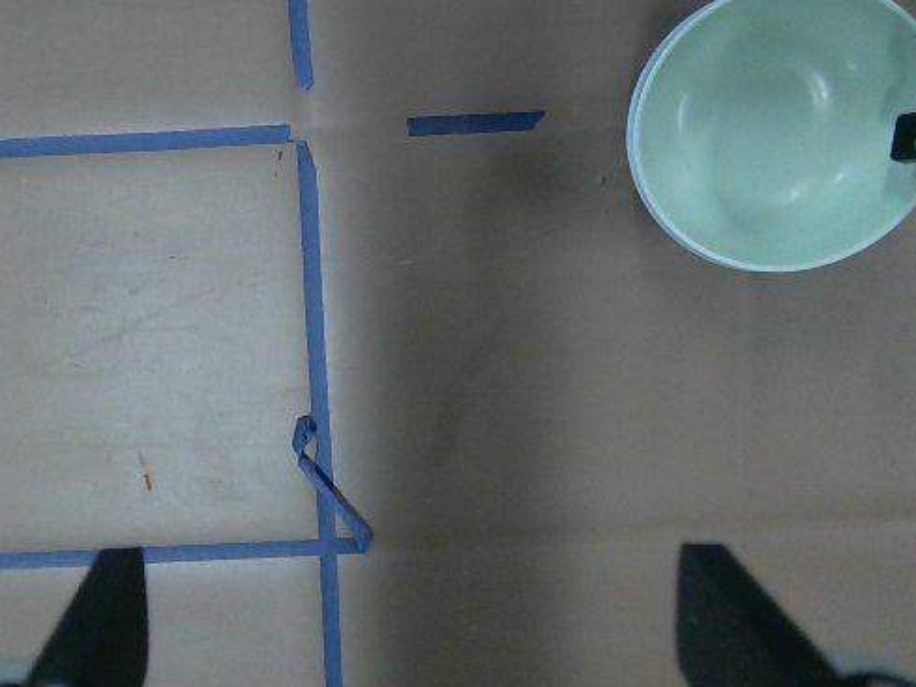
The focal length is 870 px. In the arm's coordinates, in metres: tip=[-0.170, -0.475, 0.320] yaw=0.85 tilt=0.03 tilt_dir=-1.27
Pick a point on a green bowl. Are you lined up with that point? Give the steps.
Green bowl: at (770, 98)
Going straight down, the gripper lands at: (381, 269)
Error right in the image ≈ 0.206 m
Error up in the image ≈ 0.091 m
Image right, in the arm's axes = (cos(yaw), sin(yaw)) = (cos(0.85), sin(0.85)) = (0.660, 0.751)
Image up, in the arm's axes = (-sin(yaw), cos(yaw)) = (-0.751, 0.660)
Move = error right × image right + error up × image up = 0.206 × (0.660, 0.751) + 0.091 × (-0.751, 0.660) = (0.068, 0.215) m
Goal = tip + move = (-0.170, -0.475) + (0.068, 0.215) = (-0.102, -0.260) m
Distance to move = √(0.068² + 0.215²) = 0.225 m
Lined up (within 0.02 m)? 0.225 ≥ 0.02, so no
